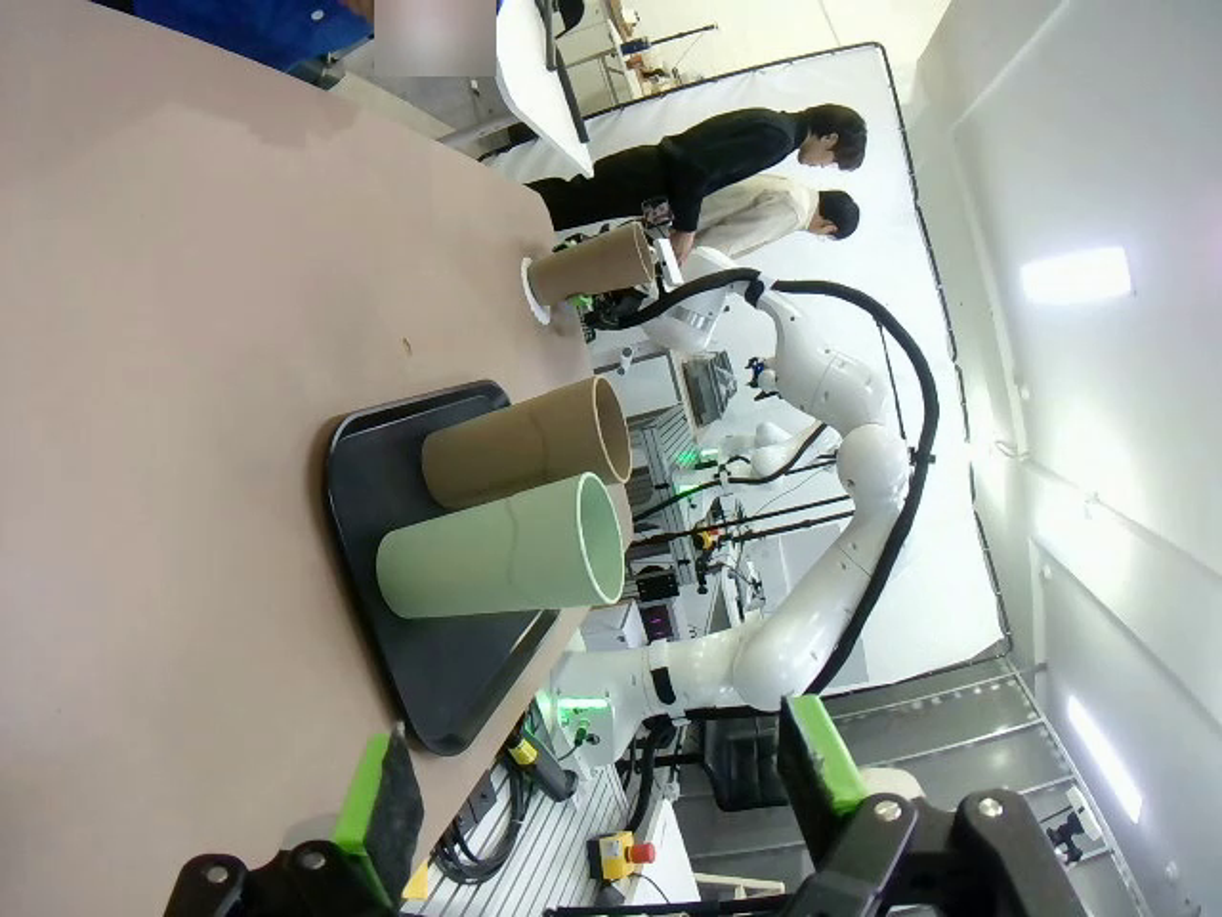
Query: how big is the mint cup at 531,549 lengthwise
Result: Approx. 165 mm
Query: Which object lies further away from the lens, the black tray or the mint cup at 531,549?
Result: The black tray
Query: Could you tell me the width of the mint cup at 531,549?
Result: Approx. 69 mm
